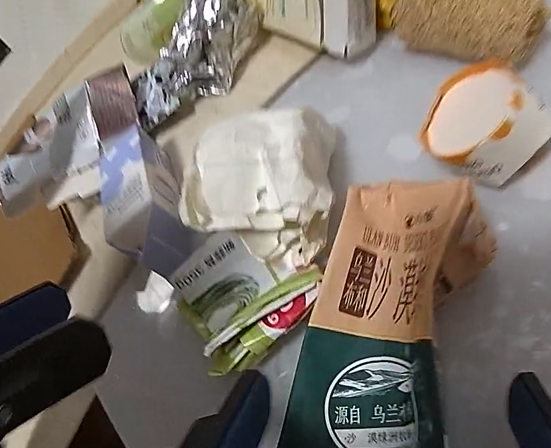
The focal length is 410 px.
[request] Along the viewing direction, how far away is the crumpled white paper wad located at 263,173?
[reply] Roughly 155 mm.
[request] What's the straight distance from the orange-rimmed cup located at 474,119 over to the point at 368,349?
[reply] Roughly 101 mm.
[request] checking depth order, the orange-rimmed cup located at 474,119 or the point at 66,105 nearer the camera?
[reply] The orange-rimmed cup located at 474,119.
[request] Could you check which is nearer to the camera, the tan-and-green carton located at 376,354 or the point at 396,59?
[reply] The tan-and-green carton located at 376,354.
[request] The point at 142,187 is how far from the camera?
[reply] Roughly 207 mm.
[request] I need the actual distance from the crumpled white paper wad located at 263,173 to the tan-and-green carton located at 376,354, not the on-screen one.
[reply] Roughly 79 mm.
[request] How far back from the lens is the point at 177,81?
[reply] Roughly 280 mm.
